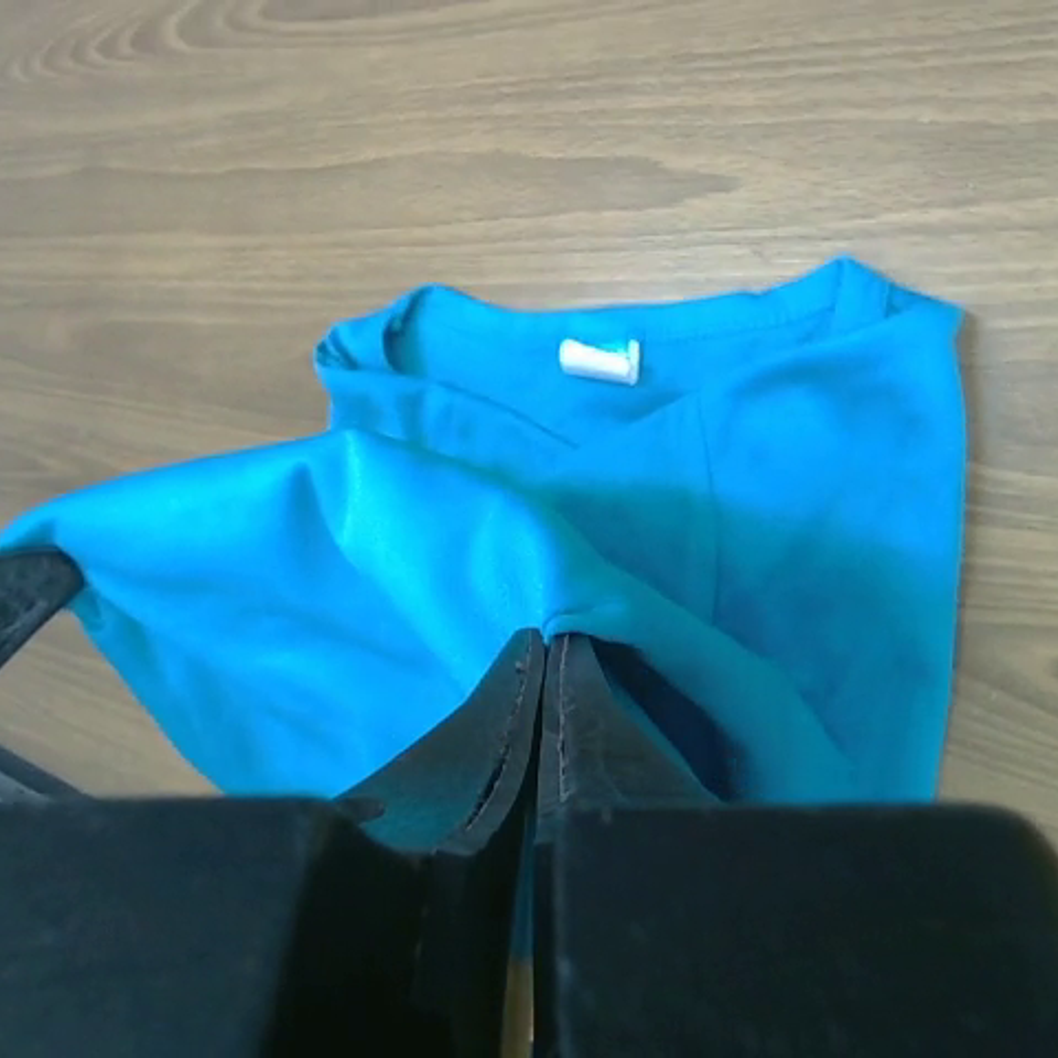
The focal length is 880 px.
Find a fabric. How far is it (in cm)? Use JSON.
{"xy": [741, 516], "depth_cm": 26.4}
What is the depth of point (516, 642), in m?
0.133
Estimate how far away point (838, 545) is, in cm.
25.1
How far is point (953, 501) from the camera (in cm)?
23.5
